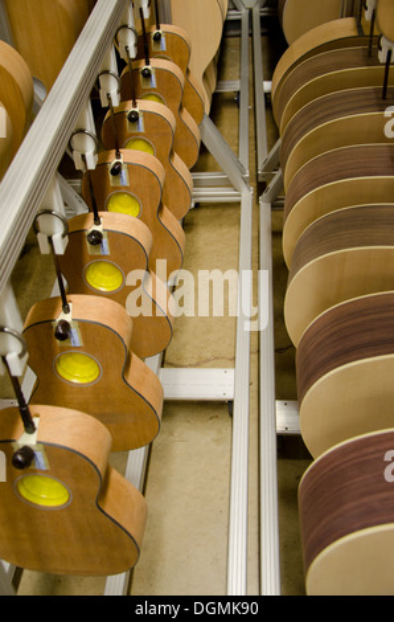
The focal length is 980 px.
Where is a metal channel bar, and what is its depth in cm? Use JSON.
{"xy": [267, 412], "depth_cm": 269.1}
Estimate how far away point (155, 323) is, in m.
2.438
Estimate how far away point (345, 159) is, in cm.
254.3
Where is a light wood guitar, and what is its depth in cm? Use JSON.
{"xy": [94, 368], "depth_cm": 217.2}
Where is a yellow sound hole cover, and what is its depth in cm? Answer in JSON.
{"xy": [42, 491], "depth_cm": 200.4}
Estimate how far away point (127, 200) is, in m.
2.493
